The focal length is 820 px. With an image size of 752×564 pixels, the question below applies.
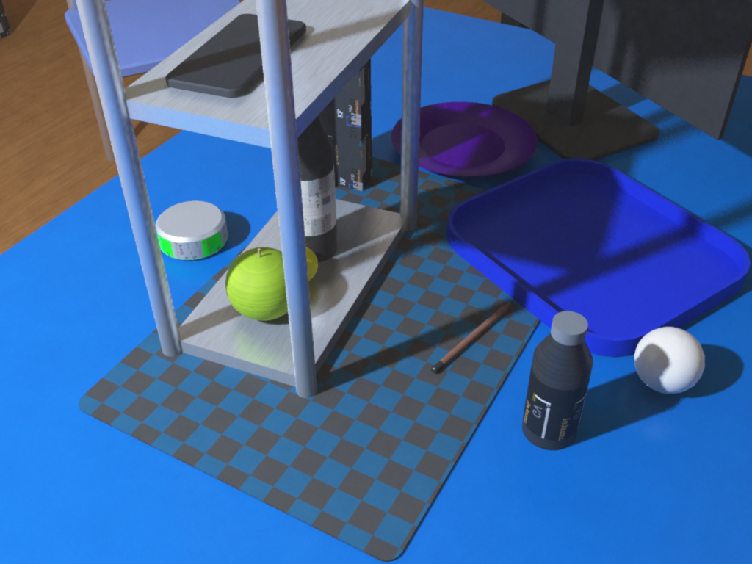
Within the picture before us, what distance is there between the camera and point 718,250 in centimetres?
100.5

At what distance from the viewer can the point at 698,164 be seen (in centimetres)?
116.3

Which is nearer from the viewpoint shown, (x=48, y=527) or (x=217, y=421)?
(x=48, y=527)

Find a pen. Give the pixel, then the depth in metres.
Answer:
(470,338), 0.884 metres

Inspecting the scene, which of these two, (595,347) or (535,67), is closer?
(595,347)

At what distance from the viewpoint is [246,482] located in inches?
29.68

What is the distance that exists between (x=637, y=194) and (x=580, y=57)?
0.218m

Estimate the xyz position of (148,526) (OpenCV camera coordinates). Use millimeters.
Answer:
(-199, 215, 722)

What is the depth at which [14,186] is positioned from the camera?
7.727 feet

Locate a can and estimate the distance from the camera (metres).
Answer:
(192, 230), 0.993 metres

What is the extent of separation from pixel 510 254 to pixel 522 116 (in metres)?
0.336

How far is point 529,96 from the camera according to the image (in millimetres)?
1298

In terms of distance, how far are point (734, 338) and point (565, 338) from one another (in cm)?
29.9

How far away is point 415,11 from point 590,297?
372mm

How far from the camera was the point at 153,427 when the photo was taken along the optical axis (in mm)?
803

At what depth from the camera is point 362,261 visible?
0.970m

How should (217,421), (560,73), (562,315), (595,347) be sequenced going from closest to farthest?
(562,315)
(217,421)
(595,347)
(560,73)

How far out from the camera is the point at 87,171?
2414 millimetres

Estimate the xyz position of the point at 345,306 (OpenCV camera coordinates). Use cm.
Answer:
(-3.4, 2.7, 91.0)
